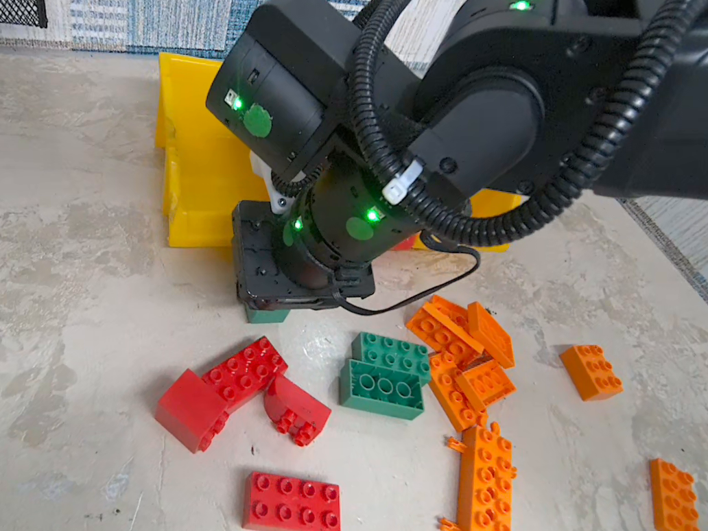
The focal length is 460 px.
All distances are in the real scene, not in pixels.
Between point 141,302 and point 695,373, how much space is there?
1.987 ft

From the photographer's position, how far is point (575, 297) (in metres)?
0.600

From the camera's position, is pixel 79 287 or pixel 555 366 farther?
pixel 555 366

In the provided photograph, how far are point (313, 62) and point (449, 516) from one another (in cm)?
31.8

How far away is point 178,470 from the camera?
29.2 centimetres

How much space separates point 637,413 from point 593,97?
438 millimetres

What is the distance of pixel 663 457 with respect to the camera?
0.500 metres

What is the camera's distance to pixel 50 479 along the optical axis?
9.96 inches

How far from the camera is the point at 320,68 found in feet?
0.702

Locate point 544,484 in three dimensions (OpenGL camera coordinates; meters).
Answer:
(0.155, -0.175, -0.421)

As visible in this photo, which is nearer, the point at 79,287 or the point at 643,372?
the point at 79,287

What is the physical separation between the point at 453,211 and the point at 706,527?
0.444 metres

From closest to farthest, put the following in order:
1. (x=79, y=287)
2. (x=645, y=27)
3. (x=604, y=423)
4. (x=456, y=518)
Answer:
(x=645, y=27), (x=79, y=287), (x=456, y=518), (x=604, y=423)

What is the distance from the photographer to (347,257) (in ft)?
0.888

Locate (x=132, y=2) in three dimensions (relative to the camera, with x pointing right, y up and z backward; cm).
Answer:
(-26.7, 29.5, -53.5)

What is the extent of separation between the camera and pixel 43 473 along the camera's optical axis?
253 mm

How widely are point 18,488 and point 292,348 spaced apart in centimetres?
22.3

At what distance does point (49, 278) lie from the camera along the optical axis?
33.0 cm

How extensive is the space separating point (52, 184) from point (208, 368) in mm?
220

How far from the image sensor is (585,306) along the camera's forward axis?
1.955ft

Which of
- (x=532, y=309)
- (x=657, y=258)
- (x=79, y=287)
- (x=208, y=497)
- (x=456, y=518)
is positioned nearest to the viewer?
(x=208, y=497)

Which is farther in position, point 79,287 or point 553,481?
point 553,481

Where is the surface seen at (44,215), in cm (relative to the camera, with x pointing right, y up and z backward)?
(-27.1, 4.3, -36.1)
